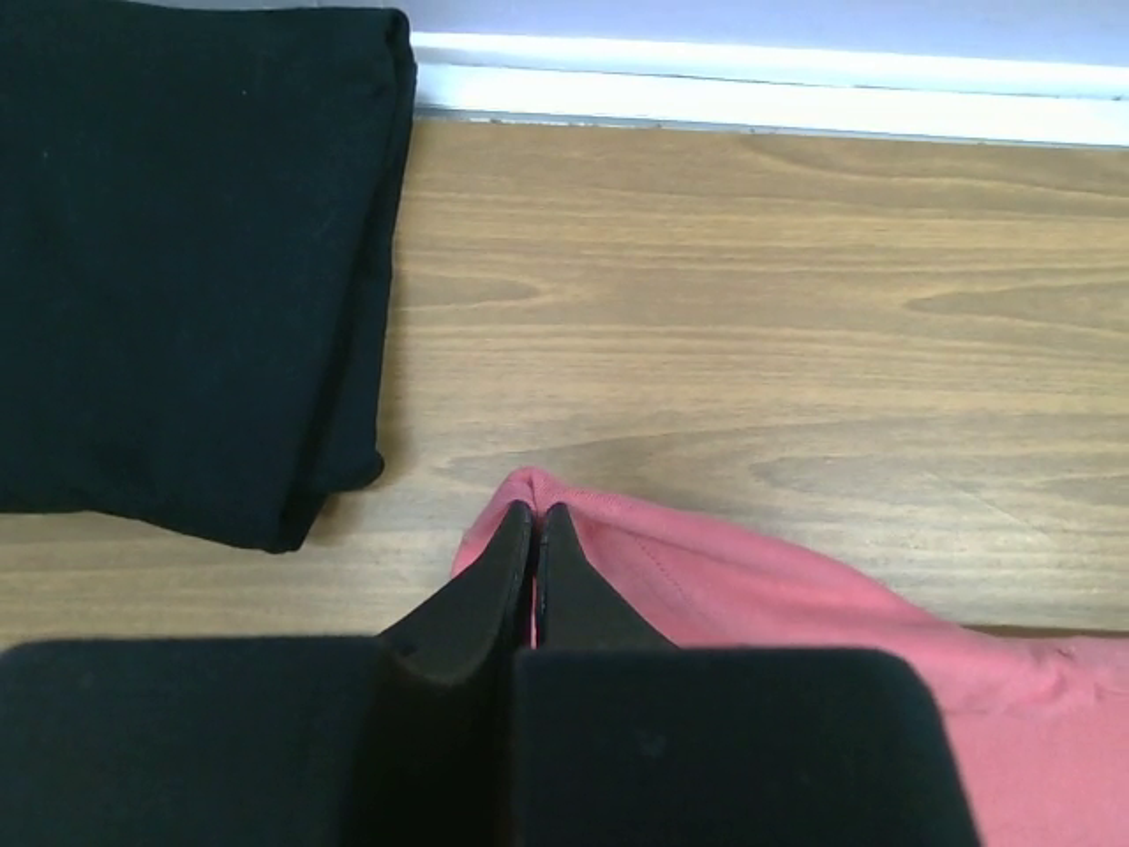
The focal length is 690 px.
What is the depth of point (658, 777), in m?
0.029
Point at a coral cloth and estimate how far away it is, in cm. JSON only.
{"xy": [1032, 706], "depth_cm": 25.2}
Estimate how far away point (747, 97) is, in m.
0.285
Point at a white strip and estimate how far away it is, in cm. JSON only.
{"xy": [507, 92], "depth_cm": 28.7}
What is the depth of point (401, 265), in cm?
27.8
